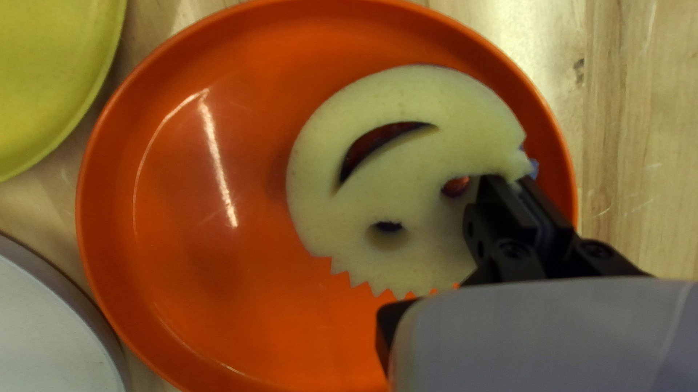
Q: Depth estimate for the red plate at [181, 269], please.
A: Around 22.0 centimetres.
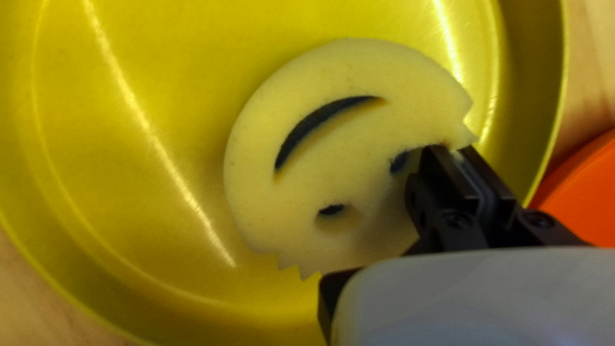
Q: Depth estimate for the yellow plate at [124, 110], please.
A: Around 17.2 centimetres.
